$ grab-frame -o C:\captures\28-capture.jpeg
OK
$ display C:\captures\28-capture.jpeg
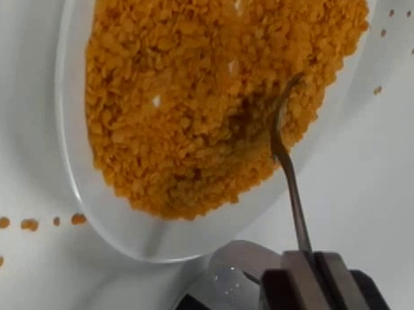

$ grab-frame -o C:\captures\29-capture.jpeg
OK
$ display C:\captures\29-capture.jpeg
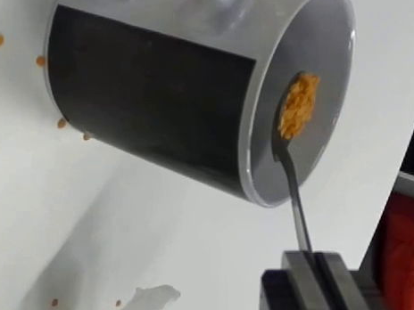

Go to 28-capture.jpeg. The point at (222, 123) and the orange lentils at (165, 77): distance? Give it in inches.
Around 1.6 in.

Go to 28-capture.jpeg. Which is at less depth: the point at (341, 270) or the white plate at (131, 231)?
The point at (341, 270) is closest.

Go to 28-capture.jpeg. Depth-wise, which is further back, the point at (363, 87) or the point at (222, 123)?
It's the point at (363, 87).

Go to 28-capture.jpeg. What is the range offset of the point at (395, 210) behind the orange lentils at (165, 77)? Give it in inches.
Looks like 12.2 in.

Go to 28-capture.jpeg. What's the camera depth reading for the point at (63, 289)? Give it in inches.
About 9.3 in from the camera.

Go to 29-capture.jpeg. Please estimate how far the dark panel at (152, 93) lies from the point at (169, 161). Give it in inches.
Just about 1.3 in.

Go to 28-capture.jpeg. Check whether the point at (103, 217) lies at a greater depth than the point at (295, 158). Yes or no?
no

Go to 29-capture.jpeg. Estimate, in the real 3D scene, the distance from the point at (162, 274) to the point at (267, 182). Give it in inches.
~6.9 in

